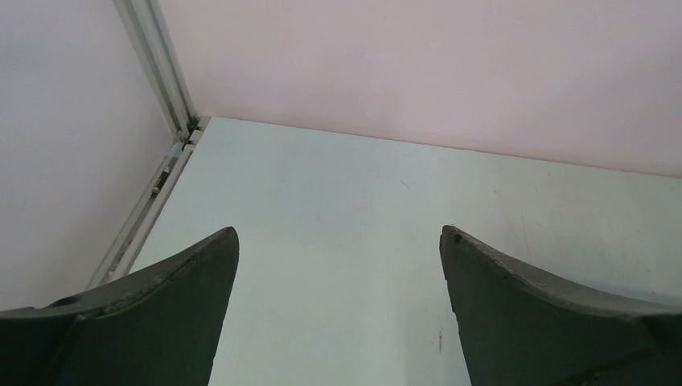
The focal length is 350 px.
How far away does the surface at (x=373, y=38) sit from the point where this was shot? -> That's 15.3 in.
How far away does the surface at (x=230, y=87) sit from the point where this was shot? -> That's 18.4 in.
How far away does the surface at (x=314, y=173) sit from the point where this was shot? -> That's 17.6 in.
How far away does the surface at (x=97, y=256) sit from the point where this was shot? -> That's 15.1 in.
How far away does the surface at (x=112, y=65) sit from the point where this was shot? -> That's 14.4 in.
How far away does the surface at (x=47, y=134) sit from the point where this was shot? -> That's 11.9 in.
